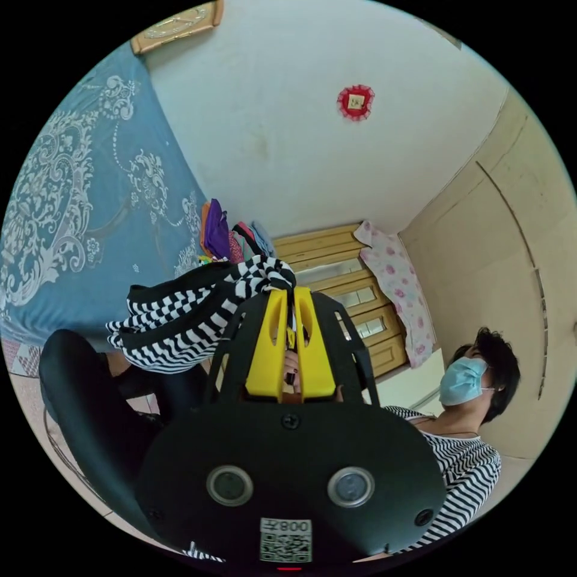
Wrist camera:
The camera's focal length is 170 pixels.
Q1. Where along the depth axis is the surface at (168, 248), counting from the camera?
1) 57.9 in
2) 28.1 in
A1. 2)

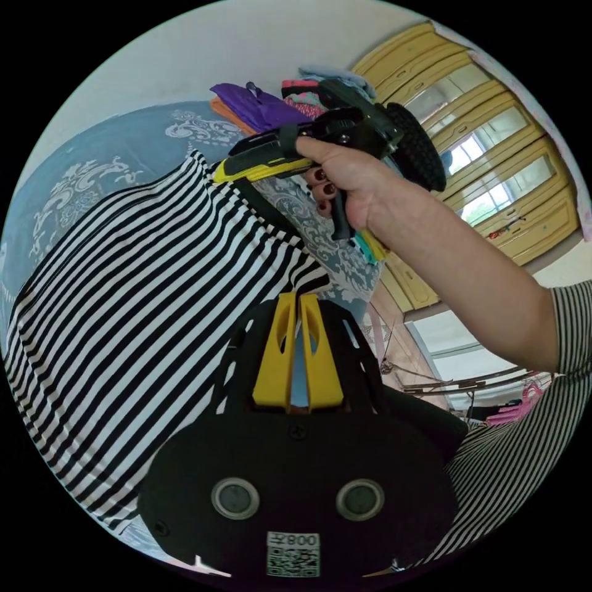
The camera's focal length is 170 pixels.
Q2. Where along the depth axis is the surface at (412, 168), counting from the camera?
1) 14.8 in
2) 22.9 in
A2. 2)

